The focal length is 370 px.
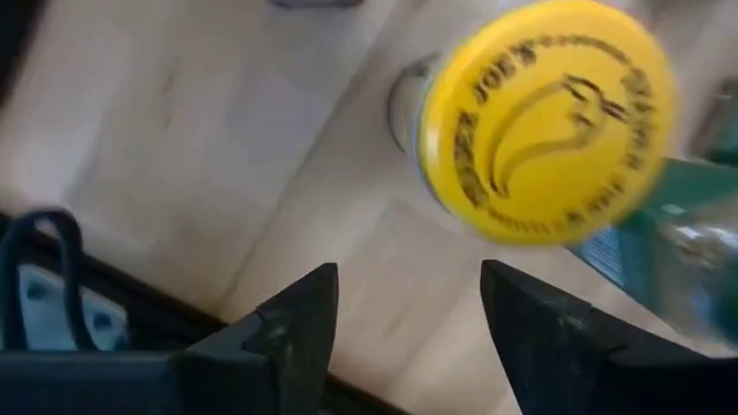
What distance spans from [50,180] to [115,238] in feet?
0.134

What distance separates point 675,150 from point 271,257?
0.218 meters

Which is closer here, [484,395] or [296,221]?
[296,221]

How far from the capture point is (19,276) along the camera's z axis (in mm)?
181

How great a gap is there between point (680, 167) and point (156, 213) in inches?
8.58

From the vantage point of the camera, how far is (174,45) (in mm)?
168

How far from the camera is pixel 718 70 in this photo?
6.95 inches

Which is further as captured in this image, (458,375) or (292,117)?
(458,375)

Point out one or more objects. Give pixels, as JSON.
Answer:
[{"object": "yellow-lidded jar", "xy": [541, 121]}]

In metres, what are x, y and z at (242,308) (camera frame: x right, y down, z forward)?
(-0.074, 0.056, 0.213)

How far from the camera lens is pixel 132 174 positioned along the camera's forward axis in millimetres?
186

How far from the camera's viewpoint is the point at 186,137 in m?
0.181

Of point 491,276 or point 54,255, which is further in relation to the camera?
point 54,255

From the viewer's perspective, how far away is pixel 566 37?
68 millimetres

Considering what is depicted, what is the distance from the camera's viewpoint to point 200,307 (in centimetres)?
21.2

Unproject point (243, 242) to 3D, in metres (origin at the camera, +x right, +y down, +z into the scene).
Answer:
(-0.068, 0.017, 0.201)

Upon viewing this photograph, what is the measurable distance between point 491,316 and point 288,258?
0.133 metres

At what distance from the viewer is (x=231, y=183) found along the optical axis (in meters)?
0.190
